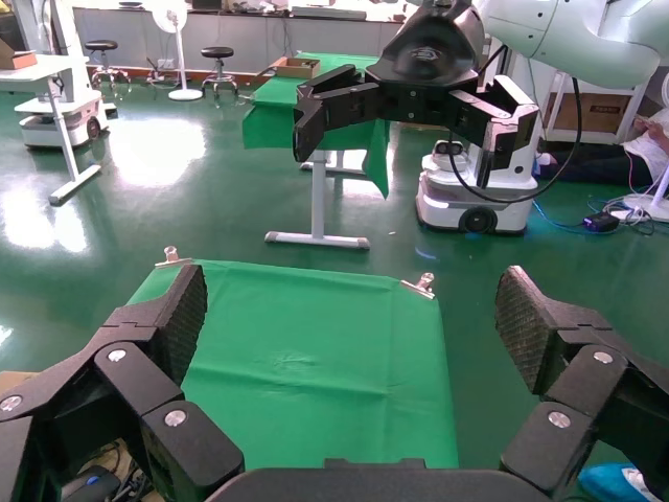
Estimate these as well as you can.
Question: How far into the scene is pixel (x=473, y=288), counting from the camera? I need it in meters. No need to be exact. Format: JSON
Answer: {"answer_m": 2.15}

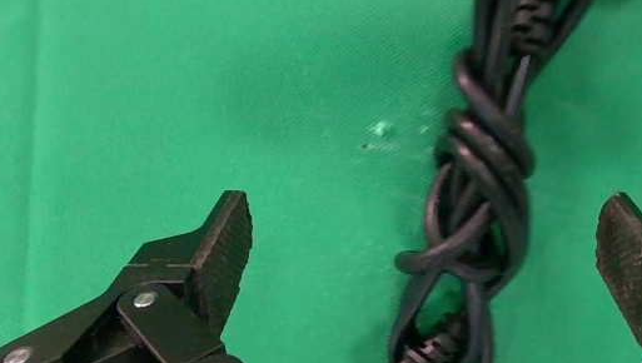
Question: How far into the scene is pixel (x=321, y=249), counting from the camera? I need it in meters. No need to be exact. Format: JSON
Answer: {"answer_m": 0.22}

